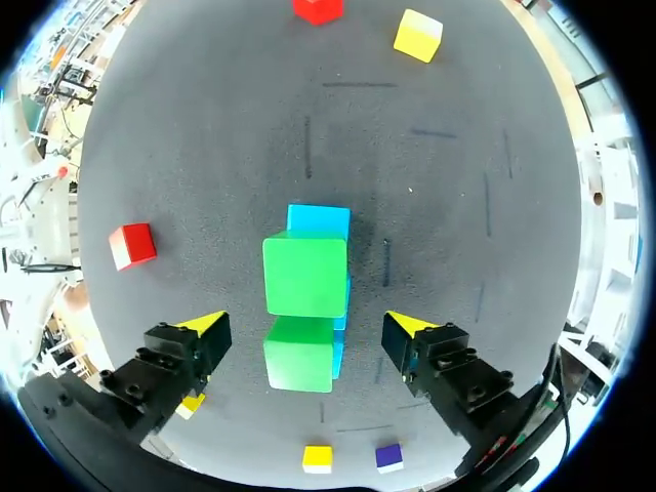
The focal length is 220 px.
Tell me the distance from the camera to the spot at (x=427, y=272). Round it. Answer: Approximately 13 centimetres.
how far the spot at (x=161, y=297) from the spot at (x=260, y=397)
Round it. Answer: Best guess: 13 centimetres.
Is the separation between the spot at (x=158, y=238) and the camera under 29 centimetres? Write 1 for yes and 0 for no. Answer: 1
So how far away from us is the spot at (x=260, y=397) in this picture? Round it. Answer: Roughly 15 centimetres from the viewpoint.
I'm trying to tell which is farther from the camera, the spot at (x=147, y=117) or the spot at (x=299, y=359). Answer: The spot at (x=147, y=117) is further.
